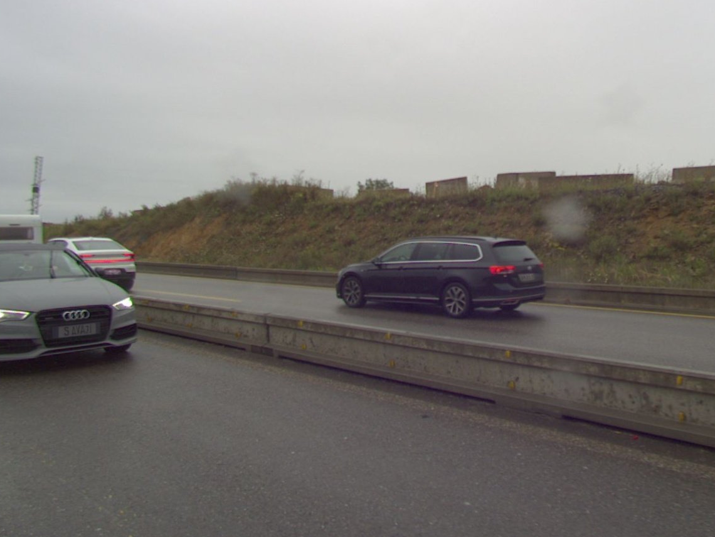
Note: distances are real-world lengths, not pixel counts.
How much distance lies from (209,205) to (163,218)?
979 cm

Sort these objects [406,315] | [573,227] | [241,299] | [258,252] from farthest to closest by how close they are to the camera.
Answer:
[258,252] → [573,227] → [241,299] → [406,315]

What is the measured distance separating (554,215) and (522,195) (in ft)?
6.96

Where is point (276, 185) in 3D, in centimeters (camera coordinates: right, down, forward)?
(-437, -443, 3503)

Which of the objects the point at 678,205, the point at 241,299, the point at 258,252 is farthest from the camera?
the point at 258,252

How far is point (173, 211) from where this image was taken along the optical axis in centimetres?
4884

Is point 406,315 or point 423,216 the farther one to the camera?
point 423,216

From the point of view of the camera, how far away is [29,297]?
26.9 feet

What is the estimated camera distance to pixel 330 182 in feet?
128

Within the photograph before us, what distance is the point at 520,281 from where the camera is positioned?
9.91 meters

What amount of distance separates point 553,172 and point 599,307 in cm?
2135

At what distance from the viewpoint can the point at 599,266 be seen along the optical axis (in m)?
9.77

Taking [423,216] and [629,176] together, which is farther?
[423,216]

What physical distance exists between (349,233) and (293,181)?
28.7ft

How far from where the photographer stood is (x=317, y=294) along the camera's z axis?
1694cm

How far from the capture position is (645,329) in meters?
9.40

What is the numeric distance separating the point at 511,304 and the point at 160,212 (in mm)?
48436

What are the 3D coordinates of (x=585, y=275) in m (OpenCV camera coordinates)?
(3.59, 0.12, 9.54)

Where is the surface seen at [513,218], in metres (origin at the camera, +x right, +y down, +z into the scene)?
(5.87, -1.82, 22.88)

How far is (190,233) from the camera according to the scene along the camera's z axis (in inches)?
1511

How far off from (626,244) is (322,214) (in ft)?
52.9

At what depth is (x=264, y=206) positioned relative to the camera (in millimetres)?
34265

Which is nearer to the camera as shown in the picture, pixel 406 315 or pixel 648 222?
pixel 406 315
